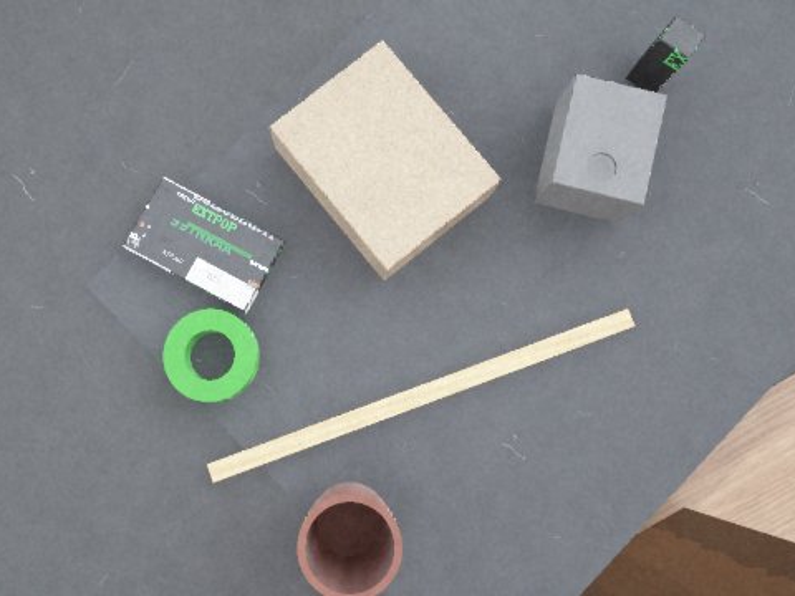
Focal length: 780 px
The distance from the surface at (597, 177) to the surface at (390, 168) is 12.7 centimeters.
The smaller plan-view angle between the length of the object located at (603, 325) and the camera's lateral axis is 21 deg.
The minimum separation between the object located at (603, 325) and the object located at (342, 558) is 2.8 centimeters.
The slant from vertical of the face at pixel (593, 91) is 90 deg.
